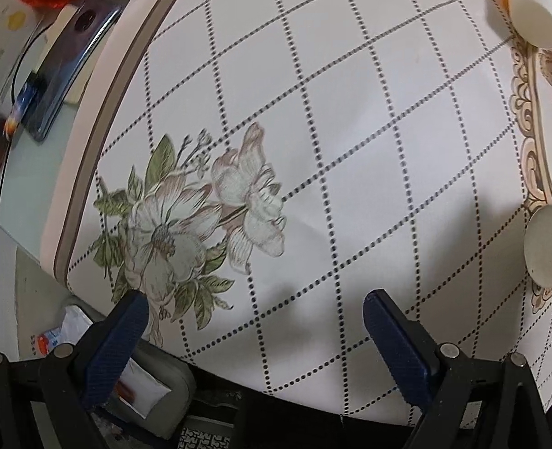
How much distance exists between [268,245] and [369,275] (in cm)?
7.1

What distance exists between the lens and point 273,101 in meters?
0.18

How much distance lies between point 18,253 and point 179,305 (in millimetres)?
495

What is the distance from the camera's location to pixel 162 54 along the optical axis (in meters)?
0.18

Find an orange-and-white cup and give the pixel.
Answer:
(534, 7)

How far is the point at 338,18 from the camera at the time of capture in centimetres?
16.6

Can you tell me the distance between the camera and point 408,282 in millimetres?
176

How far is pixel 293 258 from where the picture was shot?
0.18 m

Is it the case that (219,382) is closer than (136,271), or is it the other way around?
(136,271)

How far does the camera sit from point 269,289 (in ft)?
0.61

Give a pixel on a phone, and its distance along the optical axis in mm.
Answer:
(69,56), 180 mm

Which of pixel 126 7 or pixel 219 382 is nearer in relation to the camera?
pixel 126 7

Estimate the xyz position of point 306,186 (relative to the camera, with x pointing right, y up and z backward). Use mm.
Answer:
(19, 24, -178)

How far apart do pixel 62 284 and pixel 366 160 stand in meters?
0.28

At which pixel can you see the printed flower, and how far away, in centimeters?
(188,230), 18.8 centimeters

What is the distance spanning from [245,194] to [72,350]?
0.456 ft

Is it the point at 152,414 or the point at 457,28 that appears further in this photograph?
the point at 152,414

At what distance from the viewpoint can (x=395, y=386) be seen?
0.18 meters

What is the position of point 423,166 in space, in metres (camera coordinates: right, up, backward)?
(0.102, 0.038, -0.170)

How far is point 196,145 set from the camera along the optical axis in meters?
0.18
